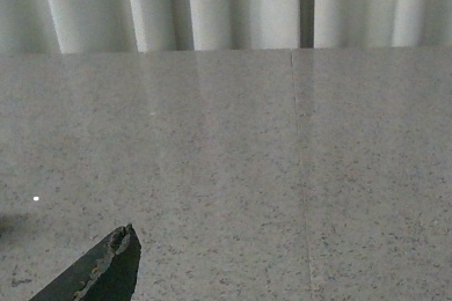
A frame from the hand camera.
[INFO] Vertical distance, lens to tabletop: 23.0 centimeters
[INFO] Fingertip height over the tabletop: 16.0 centimeters
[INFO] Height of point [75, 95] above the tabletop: 0.0 centimeters
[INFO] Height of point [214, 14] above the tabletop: 4.6 centimeters
